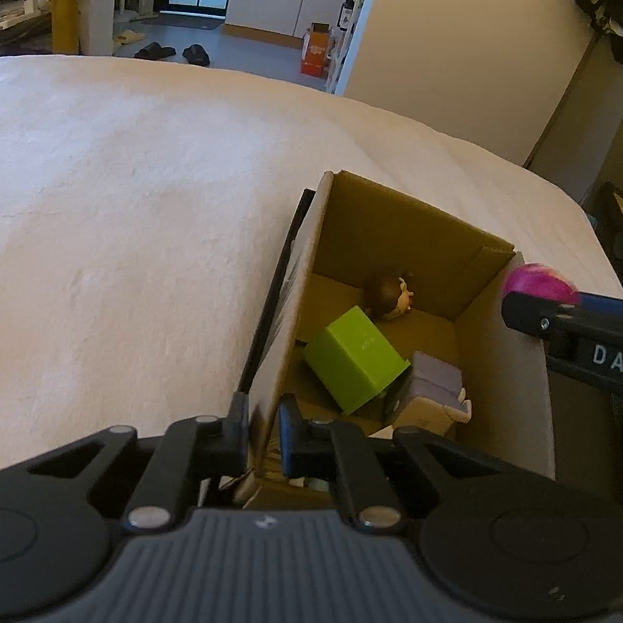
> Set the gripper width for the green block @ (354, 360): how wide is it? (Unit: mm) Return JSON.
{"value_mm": 44}
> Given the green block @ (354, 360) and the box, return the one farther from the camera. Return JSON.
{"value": "box"}
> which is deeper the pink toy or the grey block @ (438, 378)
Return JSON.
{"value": "grey block"}
